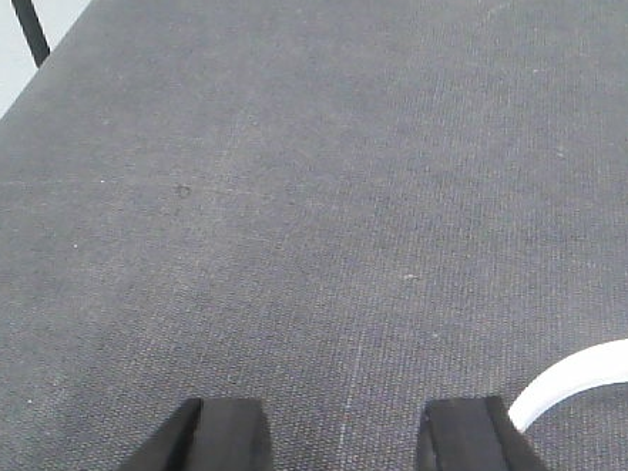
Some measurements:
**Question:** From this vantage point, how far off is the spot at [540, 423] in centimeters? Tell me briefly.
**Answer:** 29.2 cm or so.

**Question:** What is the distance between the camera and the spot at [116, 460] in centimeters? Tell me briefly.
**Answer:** Roughly 28.4 cm.

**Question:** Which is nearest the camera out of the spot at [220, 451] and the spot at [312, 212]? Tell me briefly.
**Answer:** The spot at [220, 451], by the look of it.

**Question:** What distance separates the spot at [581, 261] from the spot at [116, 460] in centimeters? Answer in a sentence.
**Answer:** My estimate is 23.4 cm.

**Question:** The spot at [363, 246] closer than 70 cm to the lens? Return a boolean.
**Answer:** True

